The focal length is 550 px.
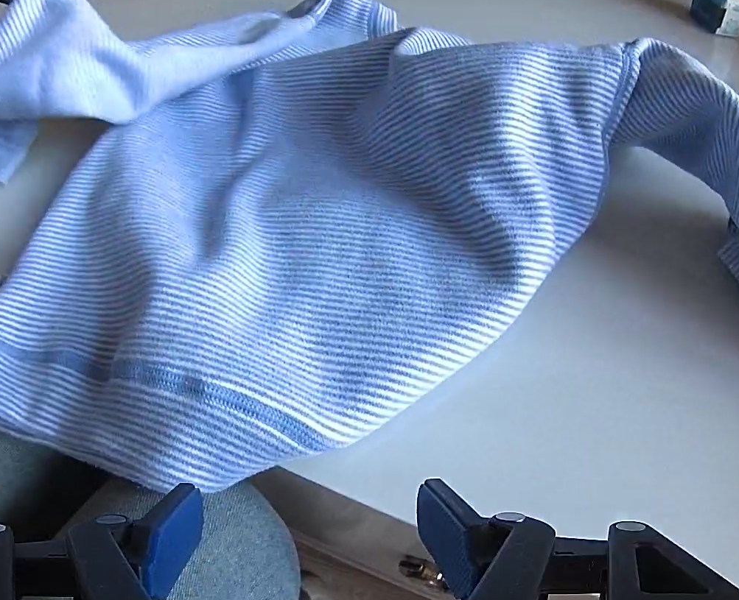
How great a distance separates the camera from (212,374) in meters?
0.192

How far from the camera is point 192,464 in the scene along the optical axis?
0.181 meters

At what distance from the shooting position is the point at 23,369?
21.0cm

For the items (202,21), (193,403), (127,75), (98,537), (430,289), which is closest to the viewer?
(98,537)

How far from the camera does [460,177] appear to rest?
244 mm

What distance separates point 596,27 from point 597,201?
26.6 cm

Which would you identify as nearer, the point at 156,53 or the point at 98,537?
the point at 98,537

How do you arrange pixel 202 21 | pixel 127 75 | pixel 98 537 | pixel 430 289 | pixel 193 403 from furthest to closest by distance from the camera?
pixel 202 21
pixel 127 75
pixel 430 289
pixel 193 403
pixel 98 537

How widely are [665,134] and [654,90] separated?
30mm

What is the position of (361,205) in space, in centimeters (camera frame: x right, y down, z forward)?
(-0.3, -4.4, 25.6)

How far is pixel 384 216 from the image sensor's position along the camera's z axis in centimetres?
25.2

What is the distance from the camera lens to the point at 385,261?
0.235m

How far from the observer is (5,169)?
301 mm

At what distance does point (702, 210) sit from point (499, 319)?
0.554 ft

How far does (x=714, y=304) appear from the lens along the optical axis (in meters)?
0.244

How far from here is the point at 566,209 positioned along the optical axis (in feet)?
0.836

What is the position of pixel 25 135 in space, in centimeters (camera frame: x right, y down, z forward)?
(-22.6, -11.9, 30.8)

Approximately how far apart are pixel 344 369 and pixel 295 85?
17.6cm

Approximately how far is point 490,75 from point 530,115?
0.026m

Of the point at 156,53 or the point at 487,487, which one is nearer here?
the point at 487,487

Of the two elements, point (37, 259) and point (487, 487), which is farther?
point (37, 259)

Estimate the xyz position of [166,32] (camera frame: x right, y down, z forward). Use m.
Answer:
(-0.168, -0.238, 0.416)

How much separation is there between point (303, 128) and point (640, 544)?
0.260 metres
